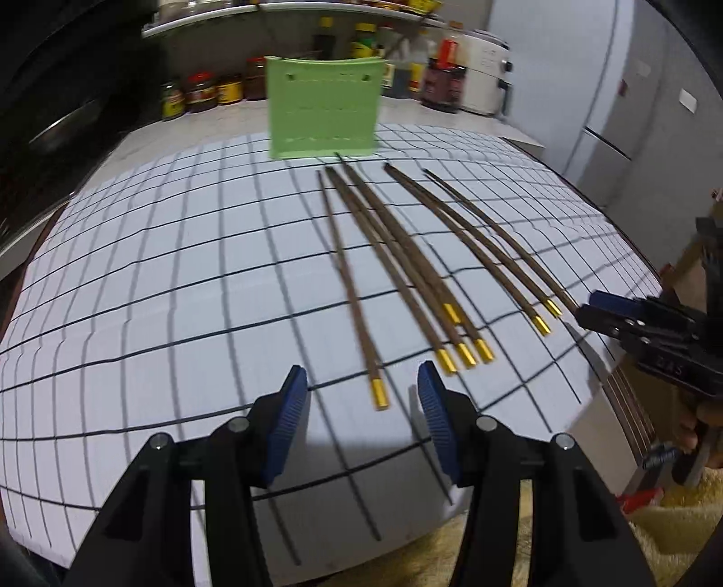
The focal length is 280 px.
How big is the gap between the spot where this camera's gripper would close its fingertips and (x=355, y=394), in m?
0.017

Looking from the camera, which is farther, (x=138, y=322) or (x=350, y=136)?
(x=350, y=136)

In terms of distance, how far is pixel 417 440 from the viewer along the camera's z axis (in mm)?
128

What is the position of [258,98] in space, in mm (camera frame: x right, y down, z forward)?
(-276, -555, 562)

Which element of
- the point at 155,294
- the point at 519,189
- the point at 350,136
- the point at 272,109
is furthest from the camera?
the point at 519,189

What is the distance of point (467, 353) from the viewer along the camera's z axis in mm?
158

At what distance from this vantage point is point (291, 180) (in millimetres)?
266

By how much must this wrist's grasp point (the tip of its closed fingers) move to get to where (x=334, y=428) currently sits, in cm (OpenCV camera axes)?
(-1.3, 2.7, -0.2)

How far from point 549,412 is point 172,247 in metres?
0.308

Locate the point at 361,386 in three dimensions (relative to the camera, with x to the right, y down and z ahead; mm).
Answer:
(0, 44, 144)

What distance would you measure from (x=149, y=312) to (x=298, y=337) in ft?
0.364

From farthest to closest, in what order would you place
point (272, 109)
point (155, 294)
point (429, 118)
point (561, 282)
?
1. point (429, 118)
2. point (272, 109)
3. point (561, 282)
4. point (155, 294)

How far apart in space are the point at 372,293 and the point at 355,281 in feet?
0.048

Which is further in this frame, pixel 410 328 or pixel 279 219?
pixel 279 219

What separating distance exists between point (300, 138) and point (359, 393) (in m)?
0.298

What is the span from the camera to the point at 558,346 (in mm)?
171

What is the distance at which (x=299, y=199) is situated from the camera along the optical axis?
0.806 ft

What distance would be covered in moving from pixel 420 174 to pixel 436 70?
0.532 meters

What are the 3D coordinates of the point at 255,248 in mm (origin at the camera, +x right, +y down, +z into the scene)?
(-81, -43, 199)

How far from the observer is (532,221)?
275 millimetres

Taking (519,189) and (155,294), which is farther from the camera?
(519,189)

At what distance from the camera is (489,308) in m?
0.186

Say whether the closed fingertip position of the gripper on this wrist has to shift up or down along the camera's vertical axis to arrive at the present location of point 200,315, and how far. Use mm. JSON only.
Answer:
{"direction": "up", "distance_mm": 27}

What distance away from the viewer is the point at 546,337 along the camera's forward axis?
0.575ft

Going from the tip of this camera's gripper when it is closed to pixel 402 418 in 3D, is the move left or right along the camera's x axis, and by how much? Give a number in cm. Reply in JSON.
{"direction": "right", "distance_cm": 2.2}

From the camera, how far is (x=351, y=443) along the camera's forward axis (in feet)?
0.410

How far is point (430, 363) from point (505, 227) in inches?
8.31
